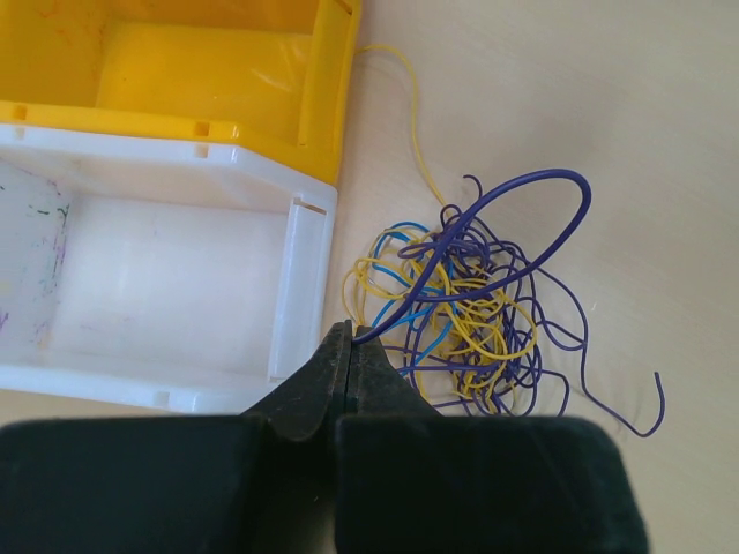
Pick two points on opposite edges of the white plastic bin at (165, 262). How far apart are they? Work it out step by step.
Real size ≈ 13.4 cm
Opposite edges: (145, 406), (170, 141)
Apparent size = √((170 - 145)² + (406 - 141)²) = 266 px
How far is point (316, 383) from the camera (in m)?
0.09
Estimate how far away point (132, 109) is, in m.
0.29
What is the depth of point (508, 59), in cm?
29.1
